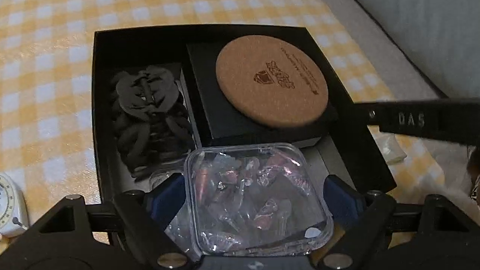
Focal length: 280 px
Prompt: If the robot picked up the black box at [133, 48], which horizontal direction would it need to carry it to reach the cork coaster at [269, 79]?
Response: Right

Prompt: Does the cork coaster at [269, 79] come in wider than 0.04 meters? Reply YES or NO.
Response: YES

